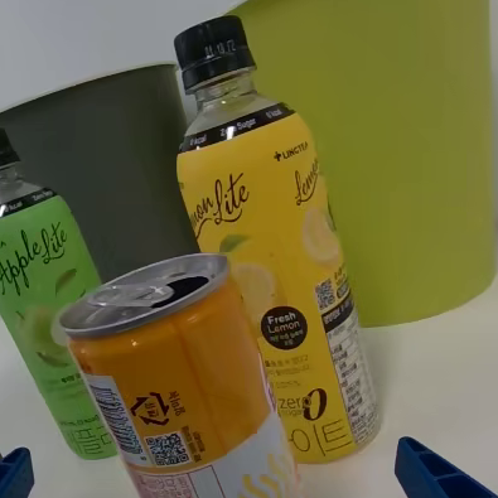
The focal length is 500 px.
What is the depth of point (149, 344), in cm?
12.2
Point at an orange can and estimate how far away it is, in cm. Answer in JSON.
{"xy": [208, 451], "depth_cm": 13.4}
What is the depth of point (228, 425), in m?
0.133
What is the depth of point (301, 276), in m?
0.213
